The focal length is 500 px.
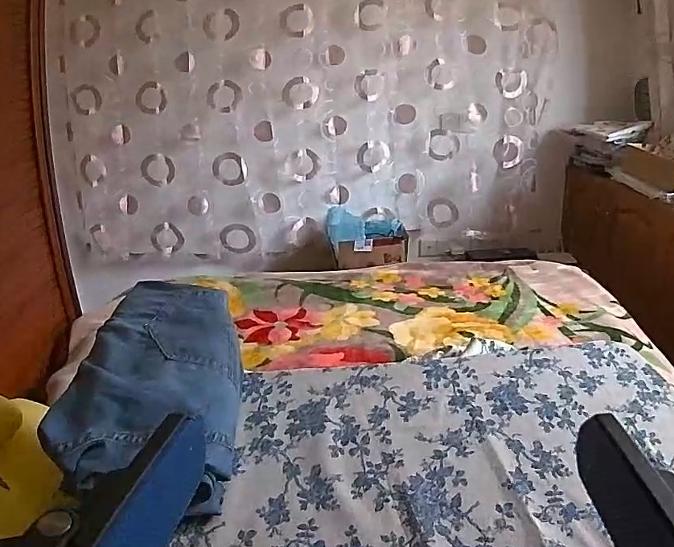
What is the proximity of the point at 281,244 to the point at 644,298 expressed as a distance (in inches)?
62.98

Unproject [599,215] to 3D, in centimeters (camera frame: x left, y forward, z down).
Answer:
(-116.4, 198.6, -26.9)

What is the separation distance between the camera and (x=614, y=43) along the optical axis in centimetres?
202.2

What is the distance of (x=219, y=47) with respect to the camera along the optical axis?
196.0 cm

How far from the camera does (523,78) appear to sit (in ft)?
6.795

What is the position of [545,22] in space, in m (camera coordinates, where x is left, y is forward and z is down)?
(-0.957, 1.987, -1.207)

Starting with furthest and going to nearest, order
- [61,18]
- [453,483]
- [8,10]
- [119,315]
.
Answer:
[61,18] → [8,10] → [119,315] → [453,483]

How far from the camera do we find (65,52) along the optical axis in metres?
1.886

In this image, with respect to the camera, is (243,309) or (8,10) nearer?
(8,10)

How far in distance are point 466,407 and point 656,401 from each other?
24.2 centimetres

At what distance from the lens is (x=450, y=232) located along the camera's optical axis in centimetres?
230.2

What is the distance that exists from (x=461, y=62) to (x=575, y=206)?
0.870 meters

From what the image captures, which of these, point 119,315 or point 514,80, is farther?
point 514,80

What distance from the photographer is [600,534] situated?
338 millimetres

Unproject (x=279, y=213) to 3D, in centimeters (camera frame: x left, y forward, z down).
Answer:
(26.3, 223.7, -27.1)

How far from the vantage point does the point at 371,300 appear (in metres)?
1.418

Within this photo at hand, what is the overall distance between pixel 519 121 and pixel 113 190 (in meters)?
1.919

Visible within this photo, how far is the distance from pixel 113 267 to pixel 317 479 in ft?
6.940

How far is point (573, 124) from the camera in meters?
2.148

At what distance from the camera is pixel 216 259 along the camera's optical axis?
2279 mm

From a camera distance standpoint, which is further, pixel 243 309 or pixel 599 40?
pixel 599 40

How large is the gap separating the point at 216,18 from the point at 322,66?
52.3cm

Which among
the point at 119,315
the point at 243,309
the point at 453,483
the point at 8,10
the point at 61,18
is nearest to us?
the point at 453,483
